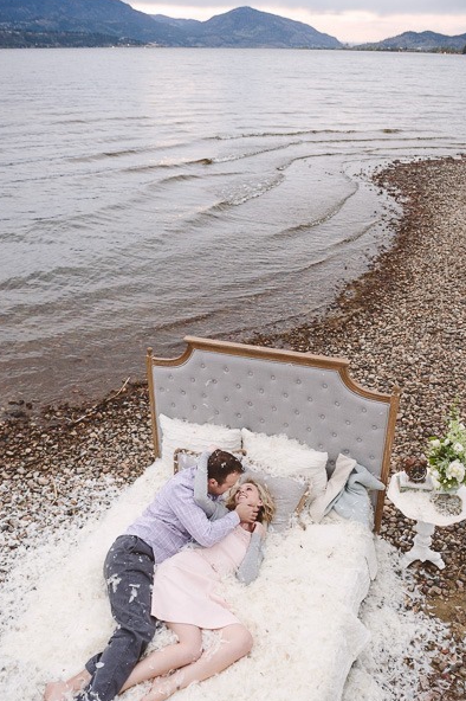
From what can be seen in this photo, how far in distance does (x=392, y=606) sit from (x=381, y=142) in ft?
123

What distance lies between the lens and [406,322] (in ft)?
41.1

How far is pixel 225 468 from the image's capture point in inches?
226

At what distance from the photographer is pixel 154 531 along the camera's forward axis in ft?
18.0

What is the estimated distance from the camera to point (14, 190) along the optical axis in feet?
78.6

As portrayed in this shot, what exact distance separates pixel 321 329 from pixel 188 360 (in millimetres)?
6475

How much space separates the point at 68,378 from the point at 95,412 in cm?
186

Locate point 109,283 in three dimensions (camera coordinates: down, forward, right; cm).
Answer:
(-200, 1622, -373)

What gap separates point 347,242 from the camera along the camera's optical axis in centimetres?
1967

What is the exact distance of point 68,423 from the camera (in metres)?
9.61

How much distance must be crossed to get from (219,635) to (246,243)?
16.3 meters

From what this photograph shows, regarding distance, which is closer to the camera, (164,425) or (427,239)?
(164,425)

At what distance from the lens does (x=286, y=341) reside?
496 inches

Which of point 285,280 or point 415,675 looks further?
point 285,280

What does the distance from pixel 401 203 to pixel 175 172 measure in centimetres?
1145

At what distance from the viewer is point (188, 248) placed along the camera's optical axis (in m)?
19.1

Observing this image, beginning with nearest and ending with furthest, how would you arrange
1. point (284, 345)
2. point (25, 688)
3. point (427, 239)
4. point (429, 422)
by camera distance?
point (25, 688) < point (429, 422) < point (284, 345) < point (427, 239)

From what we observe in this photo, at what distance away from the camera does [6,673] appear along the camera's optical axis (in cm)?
435

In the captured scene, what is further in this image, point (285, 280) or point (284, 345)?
point (285, 280)

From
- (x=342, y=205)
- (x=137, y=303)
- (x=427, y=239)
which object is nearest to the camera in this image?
(x=137, y=303)

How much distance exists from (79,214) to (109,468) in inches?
615

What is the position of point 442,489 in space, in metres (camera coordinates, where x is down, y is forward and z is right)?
(1.52, 5.78, 2.30)

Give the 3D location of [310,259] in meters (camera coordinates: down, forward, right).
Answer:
(-3.03, 18.08, 2.60)
